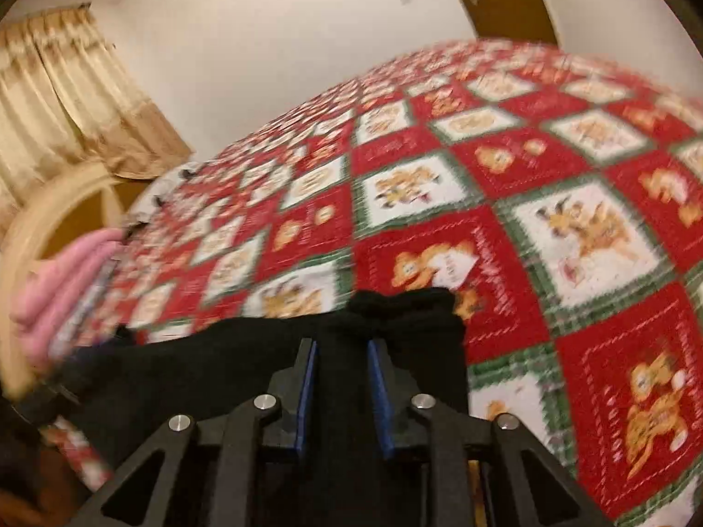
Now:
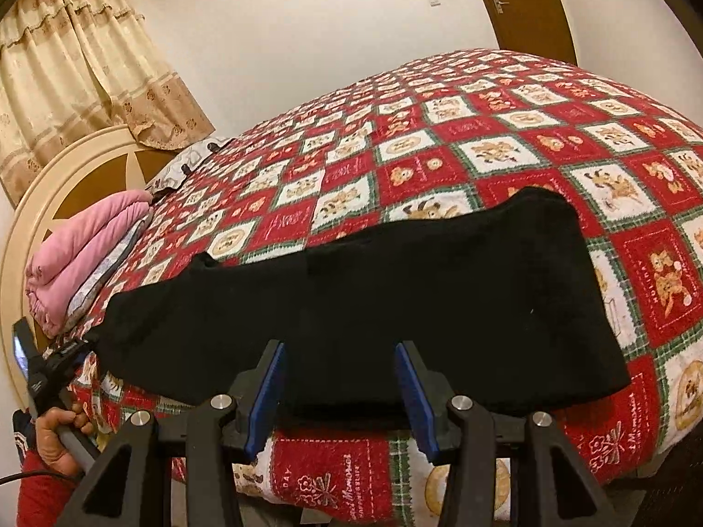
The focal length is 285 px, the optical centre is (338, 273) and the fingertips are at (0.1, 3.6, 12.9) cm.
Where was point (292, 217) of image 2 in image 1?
[195, 283]
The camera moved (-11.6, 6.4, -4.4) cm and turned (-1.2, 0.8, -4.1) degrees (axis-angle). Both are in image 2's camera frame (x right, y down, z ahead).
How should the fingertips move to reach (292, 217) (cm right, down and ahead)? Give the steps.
Same point in image 1: (195, 283)
Lens distortion: too large to triangulate
Estimated depth: about 34.2 cm
Right of the camera: about -5.6 cm
Down from the camera: about -7.0 cm
From the fingertips = (right, down, depth) - fingertips = (-5.6, -7.0, 34.2) - (0.1, 3.6, 12.9) = (-5.7, -10.6, 21.3) cm
If I closed now, would that point be between the fingertips? no
